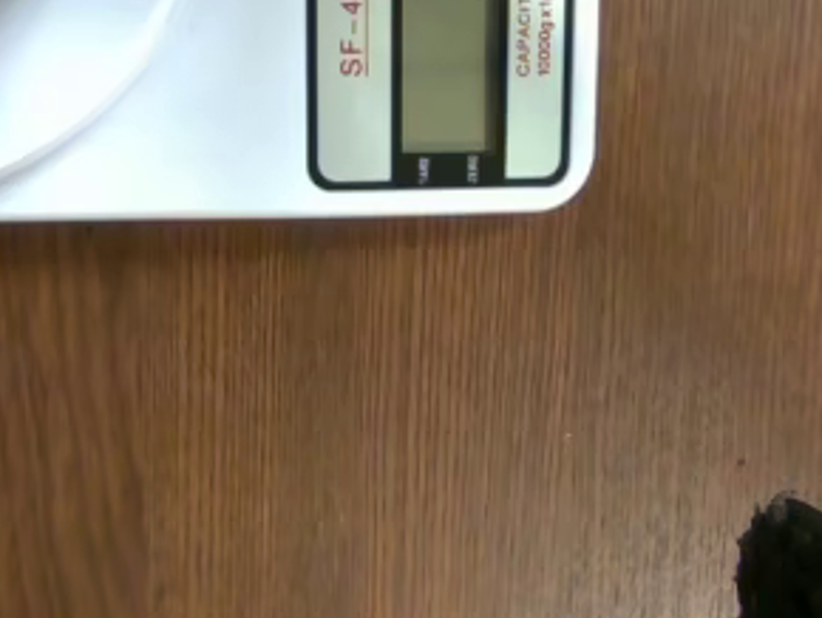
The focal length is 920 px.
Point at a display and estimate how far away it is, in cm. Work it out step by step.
Position in the image: (452, 7)
Edges: (403, 24), (497, 24)
Size in pixels = 497 - 403 = 94 px
Physical size ~ 2.0 cm
Depth = focal length * physical size / size in pixels = 920 * 2.0 / 94 = 19.6 cm
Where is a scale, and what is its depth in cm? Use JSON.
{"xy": [287, 43], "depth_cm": 18.3}
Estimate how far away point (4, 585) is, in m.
0.219
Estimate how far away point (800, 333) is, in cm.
22.2
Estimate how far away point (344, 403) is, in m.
0.217
